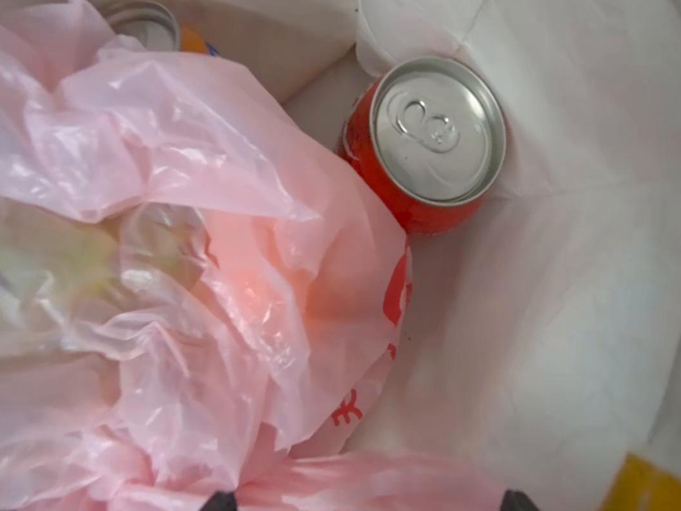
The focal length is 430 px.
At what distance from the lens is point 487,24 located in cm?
15.6

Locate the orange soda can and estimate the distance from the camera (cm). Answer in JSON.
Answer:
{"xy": [151, 29], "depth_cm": 16.2}

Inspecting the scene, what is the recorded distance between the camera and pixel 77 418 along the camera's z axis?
12.3 centimetres

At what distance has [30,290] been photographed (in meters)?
0.12

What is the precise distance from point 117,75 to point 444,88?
0.361ft

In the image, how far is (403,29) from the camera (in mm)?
188

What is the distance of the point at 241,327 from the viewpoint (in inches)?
5.08

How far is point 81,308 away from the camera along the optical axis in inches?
4.77

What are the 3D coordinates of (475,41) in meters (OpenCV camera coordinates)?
(0.051, -0.076, 0.163)

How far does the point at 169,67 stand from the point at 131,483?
10.4cm

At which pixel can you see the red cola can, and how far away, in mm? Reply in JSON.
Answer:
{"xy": [431, 147], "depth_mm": 162}

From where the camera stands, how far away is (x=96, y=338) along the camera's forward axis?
123 millimetres

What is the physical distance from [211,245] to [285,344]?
3.5 centimetres

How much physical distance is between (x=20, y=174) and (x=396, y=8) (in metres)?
0.15

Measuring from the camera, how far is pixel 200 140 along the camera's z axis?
0.368 ft

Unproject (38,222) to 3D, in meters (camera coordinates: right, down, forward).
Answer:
(-0.078, -0.008, 0.117)

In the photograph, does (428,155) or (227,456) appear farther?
(428,155)

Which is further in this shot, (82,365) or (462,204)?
(462,204)

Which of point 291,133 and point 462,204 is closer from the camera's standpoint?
point 291,133
